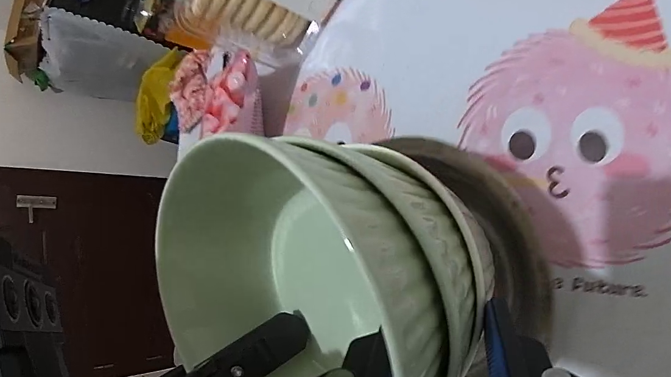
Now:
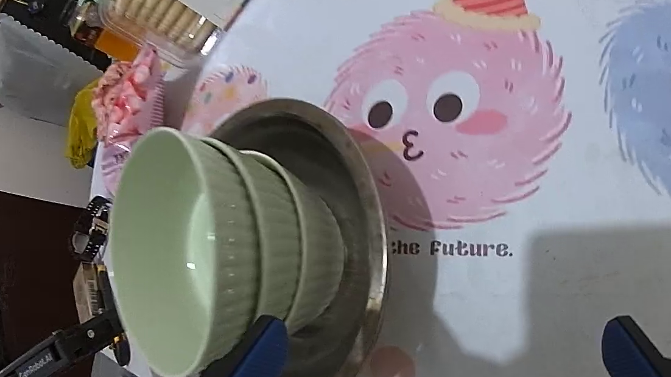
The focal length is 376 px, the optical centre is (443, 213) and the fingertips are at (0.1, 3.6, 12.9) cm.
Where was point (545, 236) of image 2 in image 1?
out of view
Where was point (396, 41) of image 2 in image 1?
[533, 64]
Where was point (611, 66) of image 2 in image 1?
out of view
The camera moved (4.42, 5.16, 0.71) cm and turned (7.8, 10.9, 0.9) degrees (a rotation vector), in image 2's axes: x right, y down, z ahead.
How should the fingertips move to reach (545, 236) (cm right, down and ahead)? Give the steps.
In image 1: out of view, so can't triangulate
Depth by eye ≈ 19.0 cm
Right of the camera ≈ 5.3 cm
Down from the camera ≈ 1.2 cm
From the fingertips = (right, down, depth) - fingertips = (5.3, 1.2, 19.0) - (0.1, 3.6, 12.9) = (5.2, -2.4, 6.1) cm
Between the fingers? no
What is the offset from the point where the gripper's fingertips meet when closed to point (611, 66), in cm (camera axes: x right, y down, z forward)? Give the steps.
In image 1: out of view, so can't triangulate
Depth by eye ≈ 19.0 cm
Right of the camera ≈ 9.7 cm
Down from the camera ≈ -8.6 cm
From the fingertips = (right, down, depth) - fingertips = (9.7, -8.6, 19.0) - (0.1, 3.6, 12.9) = (9.6, -12.2, 6.1) cm
Between the fingers? no
